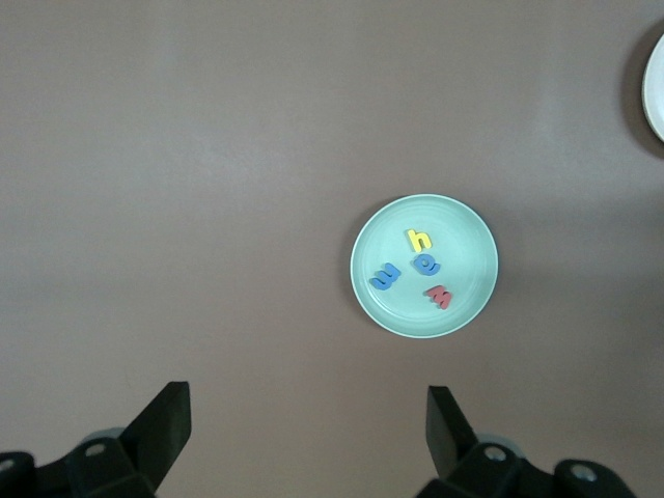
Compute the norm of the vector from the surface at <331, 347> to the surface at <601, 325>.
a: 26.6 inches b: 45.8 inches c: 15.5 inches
c
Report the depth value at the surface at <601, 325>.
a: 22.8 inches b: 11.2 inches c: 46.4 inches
a
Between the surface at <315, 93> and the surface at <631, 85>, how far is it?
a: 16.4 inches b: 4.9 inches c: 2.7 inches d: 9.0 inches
a
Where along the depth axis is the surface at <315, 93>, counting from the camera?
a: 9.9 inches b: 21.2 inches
b
